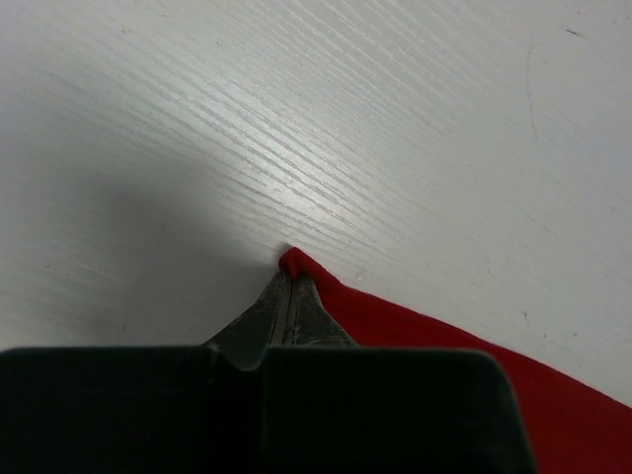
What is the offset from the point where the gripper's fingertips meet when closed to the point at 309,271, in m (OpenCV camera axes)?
(0.006, -0.005, 0.002)

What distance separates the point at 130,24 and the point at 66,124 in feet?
0.126

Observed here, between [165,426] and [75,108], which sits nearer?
[165,426]

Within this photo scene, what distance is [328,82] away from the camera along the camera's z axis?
14.3 centimetres

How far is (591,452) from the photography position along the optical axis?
0.710ft

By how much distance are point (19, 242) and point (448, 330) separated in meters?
0.171

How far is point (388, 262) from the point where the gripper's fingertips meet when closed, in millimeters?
42

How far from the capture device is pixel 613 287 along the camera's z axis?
0.201 metres

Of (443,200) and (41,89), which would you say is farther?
(443,200)

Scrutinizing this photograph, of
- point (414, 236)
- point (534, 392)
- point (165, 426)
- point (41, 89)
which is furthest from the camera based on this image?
point (534, 392)

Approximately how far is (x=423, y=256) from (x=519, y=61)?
92 mm

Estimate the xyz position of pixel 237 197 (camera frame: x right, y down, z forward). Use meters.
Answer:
(-0.026, -0.016, 0.142)

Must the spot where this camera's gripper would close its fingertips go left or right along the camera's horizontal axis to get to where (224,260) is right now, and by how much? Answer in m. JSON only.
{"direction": "left", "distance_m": 0.026}

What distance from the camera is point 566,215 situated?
0.184m

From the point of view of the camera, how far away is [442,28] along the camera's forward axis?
0.498 feet

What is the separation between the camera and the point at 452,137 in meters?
0.161

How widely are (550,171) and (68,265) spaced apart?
7.99 inches

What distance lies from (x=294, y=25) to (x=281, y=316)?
10.3 cm

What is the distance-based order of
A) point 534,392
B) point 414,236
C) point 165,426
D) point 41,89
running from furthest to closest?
1. point 534,392
2. point 414,236
3. point 41,89
4. point 165,426

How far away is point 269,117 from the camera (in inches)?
5.50

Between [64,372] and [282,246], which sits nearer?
[64,372]

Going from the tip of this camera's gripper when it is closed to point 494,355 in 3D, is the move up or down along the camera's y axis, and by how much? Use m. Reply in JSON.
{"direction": "down", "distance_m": 0.039}

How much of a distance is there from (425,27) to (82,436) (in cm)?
16.7

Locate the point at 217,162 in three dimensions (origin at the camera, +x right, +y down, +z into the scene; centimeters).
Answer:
(-3.2, -2.8, 13.8)

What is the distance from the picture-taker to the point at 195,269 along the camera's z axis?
0.466ft

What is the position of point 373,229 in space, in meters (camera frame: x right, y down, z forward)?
(0.027, -0.005, 0.158)

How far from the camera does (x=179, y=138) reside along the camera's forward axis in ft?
0.437
